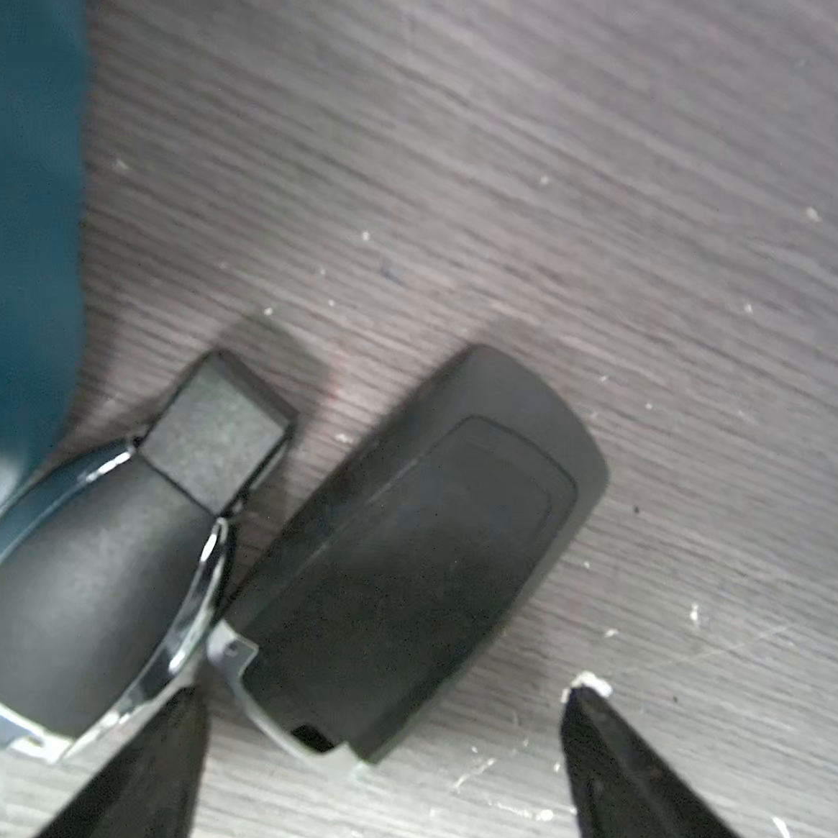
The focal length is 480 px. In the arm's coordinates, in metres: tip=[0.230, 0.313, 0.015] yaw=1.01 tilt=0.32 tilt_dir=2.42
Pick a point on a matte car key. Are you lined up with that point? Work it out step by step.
Matte car key: pixel (406, 551)
Where the gripper would land: (405, 708)
Error right in the image ≈ -0.001 m
Error up in the image ≈ 0.035 m
Image right, in the arm's axes = (cos(yaw), sin(yaw)) = (cos(1.01), sin(1.01)) = (0.532, 0.847)
Image up, in the arm's axes = (-sin(yaw), cos(yaw)) = (-0.847, 0.532)
Move = error right * image right + error up * image up = -0.001 * (0.532, 0.847) + 0.035 * (-0.847, 0.532) = (-0.030, 0.018) m
Goal = tip + move = (0.230, 0.313) + (-0.030, 0.018) = (0.200, 0.331) m
Length of the move = sqrt((-0.030)^2 + 0.018^2) = 0.035 m
Lined up (within 0.02 m)? 0.035 >= 0.02, so no
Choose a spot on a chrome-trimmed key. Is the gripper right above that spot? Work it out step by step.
Chrome-trimmed key: pixel (81, 589)
Where the gripper would land: (405, 708)
Error right in the image ≈ -0.051 m
Error up in the image ≈ 0.031 m
Image right, in the arm's axes = (cos(yaw), sin(yaw)) = (cos(1.01), sin(1.01)) = (0.532, 0.847)
Image up, in the arm's axes = (-sin(yaw), cos(yaw)) = (-0.847, 0.532)
Move = error right * image right + error up * image up = -0.051 * (0.532, 0.847) + 0.031 * (-0.847, 0.532) = (-0.053, -0.027) m
Goal = tip + move = (0.230, 0.313) + (-0.053, -0.027) = (0.177, 0.286) m
Length of the move = sqrt((-0.053)^2 + (-0.027)^2) = 0.059 m
Lined up (within 0.02 m)? 0.059 >= 0.02, so no
